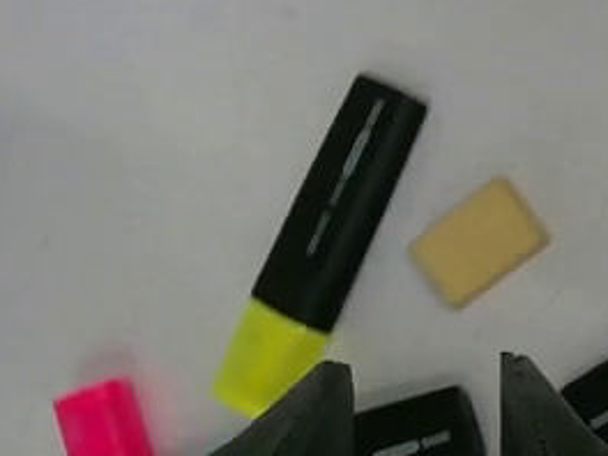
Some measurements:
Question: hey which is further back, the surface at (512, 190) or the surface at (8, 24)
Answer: the surface at (8, 24)

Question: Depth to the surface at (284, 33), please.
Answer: 0.288 metres

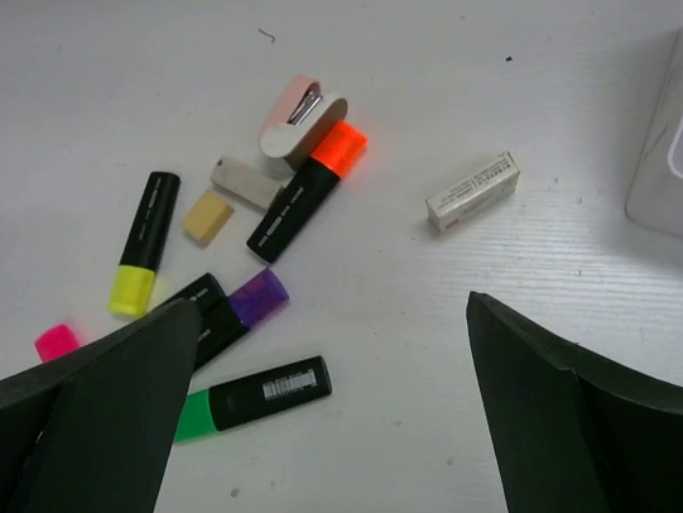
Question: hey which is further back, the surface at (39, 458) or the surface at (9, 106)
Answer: the surface at (9, 106)

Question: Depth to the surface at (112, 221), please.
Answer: 0.374 metres

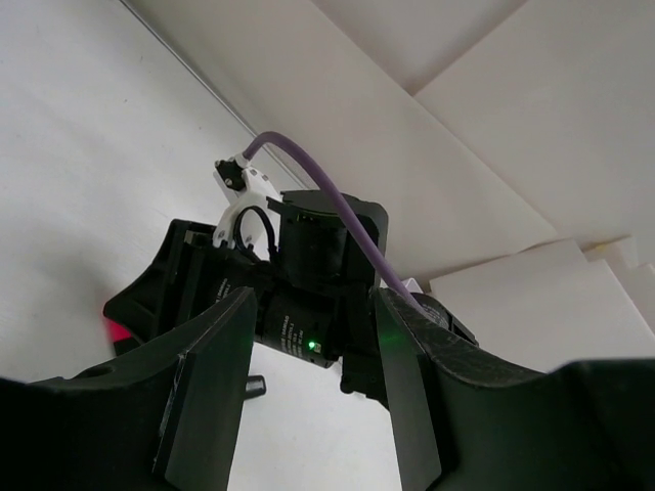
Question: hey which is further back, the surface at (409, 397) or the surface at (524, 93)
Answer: the surface at (524, 93)

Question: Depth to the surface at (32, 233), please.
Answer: 0.328 metres

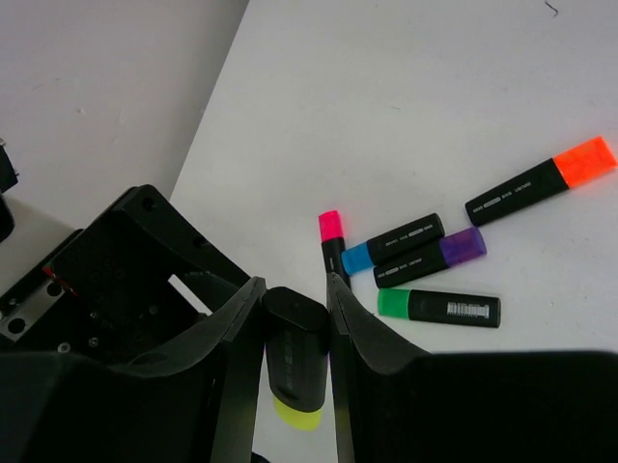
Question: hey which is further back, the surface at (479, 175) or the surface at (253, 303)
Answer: the surface at (479, 175)

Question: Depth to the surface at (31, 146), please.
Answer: 0.576 metres

